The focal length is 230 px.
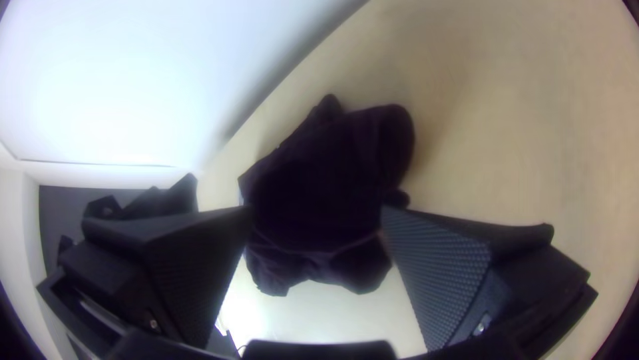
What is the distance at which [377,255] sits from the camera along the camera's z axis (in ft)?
0.660

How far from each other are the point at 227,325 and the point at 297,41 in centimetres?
102.8

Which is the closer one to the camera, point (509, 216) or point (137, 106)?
point (509, 216)

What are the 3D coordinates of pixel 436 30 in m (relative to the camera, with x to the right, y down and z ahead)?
(0.126, -0.132, 0.198)

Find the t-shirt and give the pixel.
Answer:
(320, 193)

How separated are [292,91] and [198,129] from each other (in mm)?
652

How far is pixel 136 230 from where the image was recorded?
4.6 cm

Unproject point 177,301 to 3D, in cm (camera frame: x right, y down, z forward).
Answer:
(-4.4, 4.6, 4.9)

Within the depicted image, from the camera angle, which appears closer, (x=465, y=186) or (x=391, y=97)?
(x=465, y=186)

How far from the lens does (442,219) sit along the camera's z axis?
69 mm

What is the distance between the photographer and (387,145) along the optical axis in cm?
18.2

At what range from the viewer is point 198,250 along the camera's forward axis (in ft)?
0.205

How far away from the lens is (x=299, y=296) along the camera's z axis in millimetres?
347

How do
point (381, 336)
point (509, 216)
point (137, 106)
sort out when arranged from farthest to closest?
point (137, 106) → point (381, 336) → point (509, 216)

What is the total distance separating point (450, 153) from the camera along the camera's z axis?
0.193 m

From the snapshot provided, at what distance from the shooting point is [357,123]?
0.624 feet

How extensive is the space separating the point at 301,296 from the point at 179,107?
68.2 centimetres

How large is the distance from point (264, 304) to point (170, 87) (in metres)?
0.641
